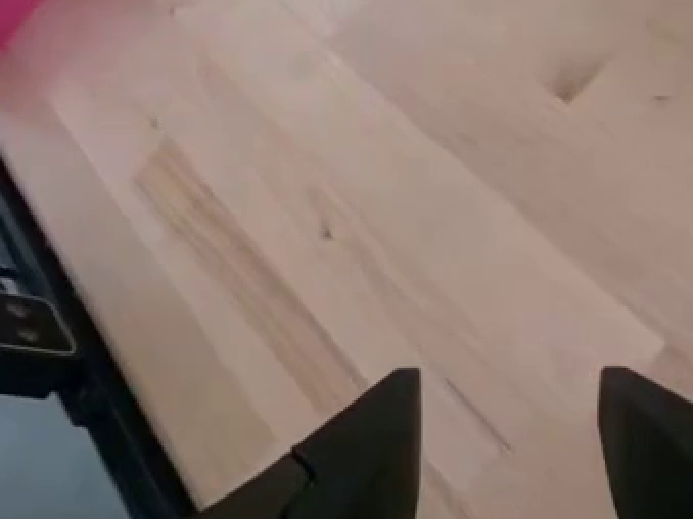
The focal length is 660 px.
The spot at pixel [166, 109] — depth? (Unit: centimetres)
39.7
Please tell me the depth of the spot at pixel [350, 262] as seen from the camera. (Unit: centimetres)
29.9
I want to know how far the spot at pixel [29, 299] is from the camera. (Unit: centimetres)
36.3
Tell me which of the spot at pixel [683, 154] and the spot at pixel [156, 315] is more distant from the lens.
spot at pixel [156, 315]
